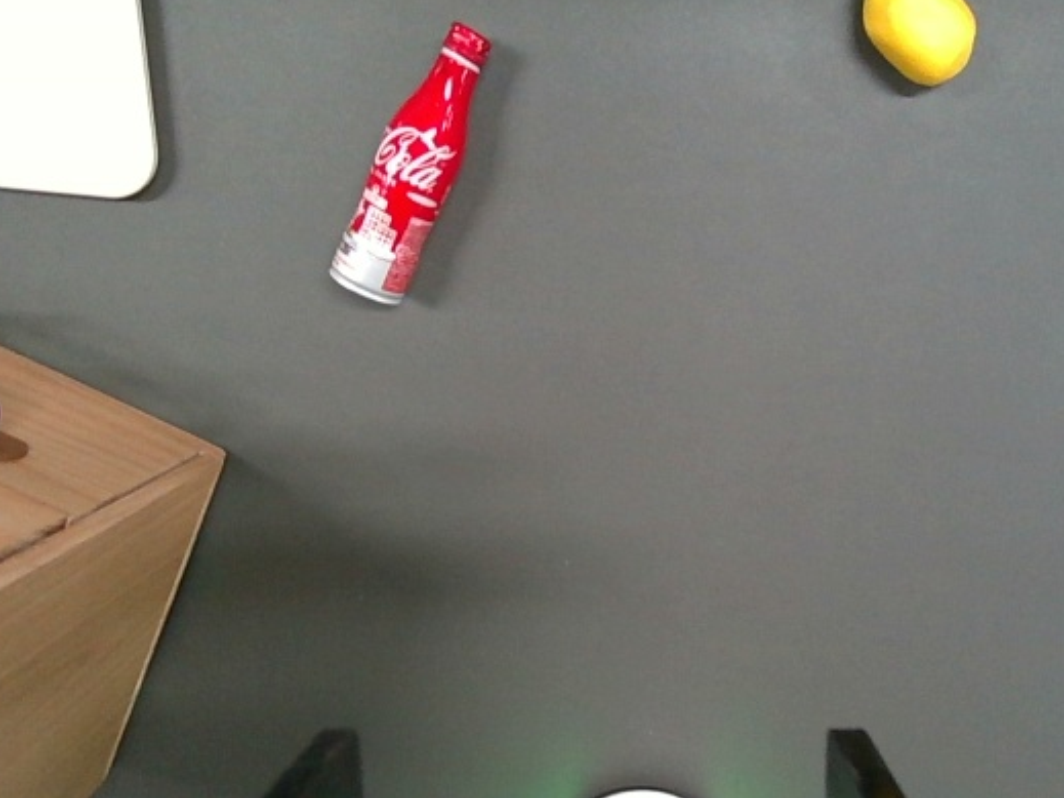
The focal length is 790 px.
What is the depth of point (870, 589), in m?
0.67
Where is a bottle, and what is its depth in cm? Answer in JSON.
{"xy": [423, 148], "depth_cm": 51.0}
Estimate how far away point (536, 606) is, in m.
0.67
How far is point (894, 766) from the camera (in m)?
0.72
